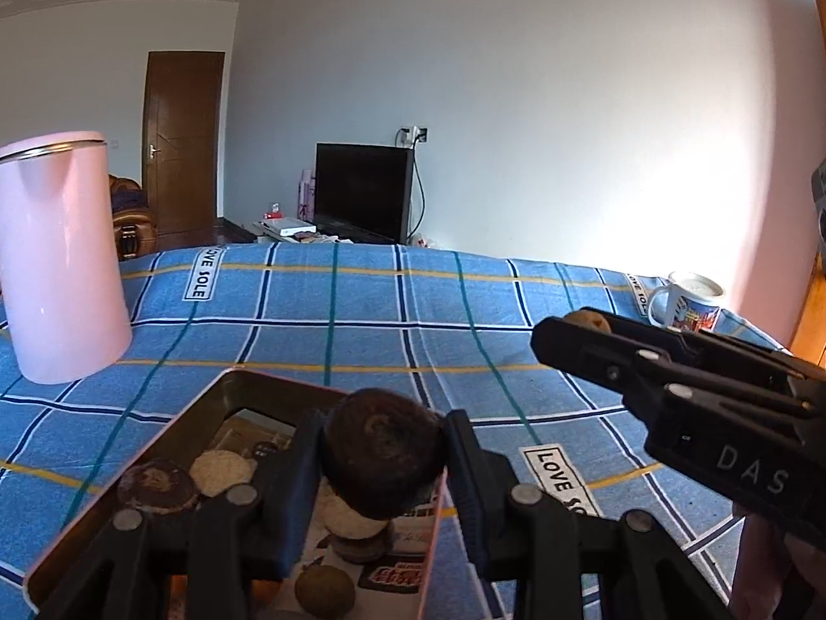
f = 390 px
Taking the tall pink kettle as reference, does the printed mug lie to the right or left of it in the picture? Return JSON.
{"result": "right"}
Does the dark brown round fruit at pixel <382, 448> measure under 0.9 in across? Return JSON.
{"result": false}
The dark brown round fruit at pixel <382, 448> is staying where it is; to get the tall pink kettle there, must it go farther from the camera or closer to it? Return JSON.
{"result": "closer"}
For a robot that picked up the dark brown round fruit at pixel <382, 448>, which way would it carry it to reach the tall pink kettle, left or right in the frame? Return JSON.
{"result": "left"}
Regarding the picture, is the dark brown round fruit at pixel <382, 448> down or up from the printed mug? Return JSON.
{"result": "down"}
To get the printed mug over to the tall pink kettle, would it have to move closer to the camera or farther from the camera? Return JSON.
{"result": "closer"}
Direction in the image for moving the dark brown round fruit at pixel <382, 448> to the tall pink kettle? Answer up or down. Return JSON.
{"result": "up"}
